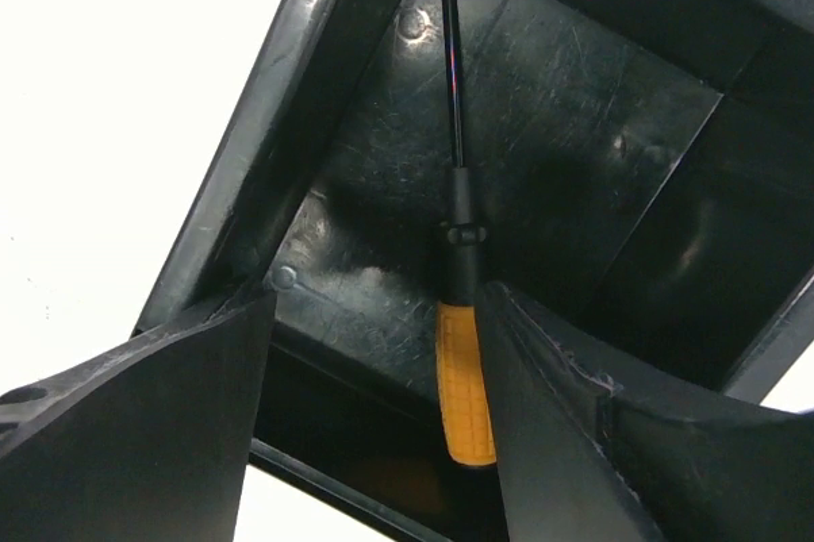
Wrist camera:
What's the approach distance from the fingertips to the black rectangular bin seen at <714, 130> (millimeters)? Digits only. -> 41
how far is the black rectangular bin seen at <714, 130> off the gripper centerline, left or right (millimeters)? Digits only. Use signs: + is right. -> 96
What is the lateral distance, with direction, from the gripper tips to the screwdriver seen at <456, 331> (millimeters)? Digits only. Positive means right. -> 25
